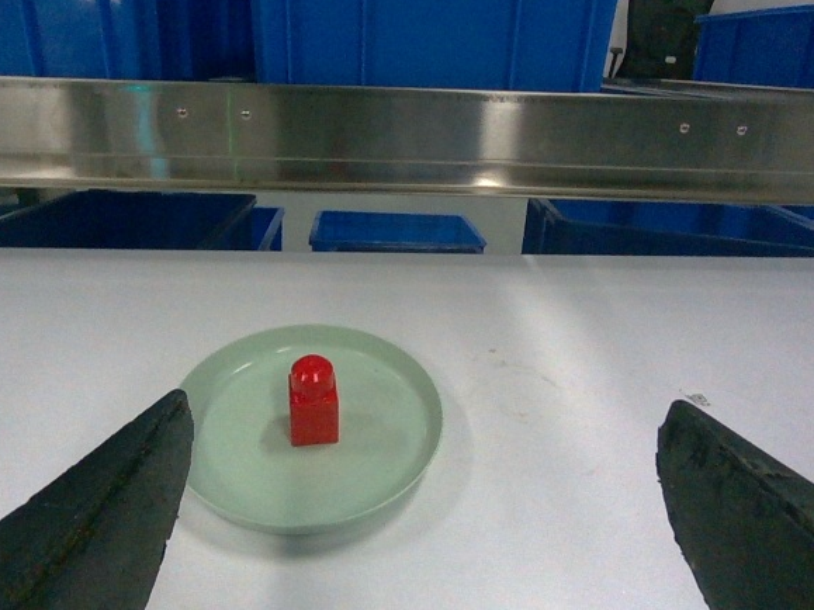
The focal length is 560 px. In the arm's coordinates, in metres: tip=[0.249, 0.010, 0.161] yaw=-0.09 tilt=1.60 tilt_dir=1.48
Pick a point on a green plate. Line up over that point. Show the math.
Green plate: at (274, 487)
Spot straight below the gripper: below the picture
Gap right in the picture ≈ -0.064 m
Gap up in the picture ≈ 0.155 m
Picture right, in the arm's axes = (cos(yaw), sin(yaw)) = (cos(-0.09), sin(-0.09)) = (0.996, -0.090)
Picture up, in the arm's axes = (-sin(yaw), cos(yaw)) = (0.090, 0.996)
Move = gap right × picture right + gap up × picture up = -0.064 × (0.996, -0.090) + 0.155 × (0.090, 0.996) = (-0.050, 0.160) m
Goal = tip + move = (0.249, 0.010) + (-0.050, 0.160) = (0.199, 0.170) m
Distance to move = √((-0.050)² + 0.160²) = 0.168 m
Lined up already (within 0.02 m)? 0.168 ≥ 0.02, so no
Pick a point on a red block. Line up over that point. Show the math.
Red block: at (312, 378)
Spot straight below the gripper: below the picture
Gap right in the picture ≈ -0.044 m
Gap up in the picture ≈ 0.191 m
Picture right, in the arm's axes = (cos(yaw), sin(yaw)) = (cos(-0.09), sin(-0.09)) = (0.996, -0.090)
Picture up, in the arm's axes = (-sin(yaw), cos(yaw)) = (0.090, 0.996)
Move = gap right × picture right + gap up × picture up = -0.044 × (0.996, -0.090) + 0.191 × (0.090, 0.996) = (-0.027, 0.194) m
Goal = tip + move = (0.249, 0.010) + (-0.027, 0.194) = (0.222, 0.204) m
Distance to move = √((-0.027)² + 0.194²) = 0.196 m
Lined up already (within 0.02 m)? 0.196 ≥ 0.02, so no
